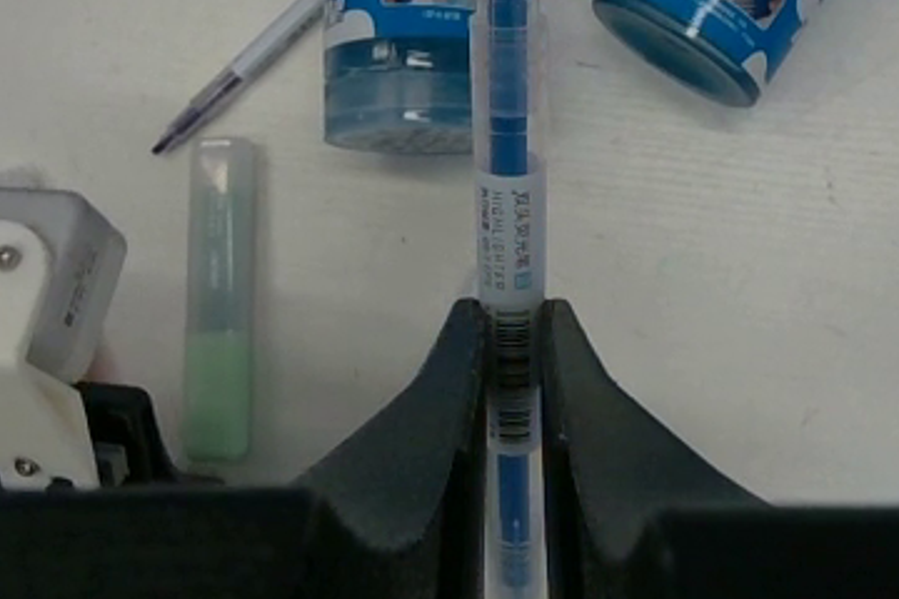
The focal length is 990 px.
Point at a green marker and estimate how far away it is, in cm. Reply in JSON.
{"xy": [221, 280], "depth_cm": 35.7}
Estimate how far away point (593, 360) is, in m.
0.115
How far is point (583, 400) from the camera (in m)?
0.101
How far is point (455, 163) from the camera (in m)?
0.365
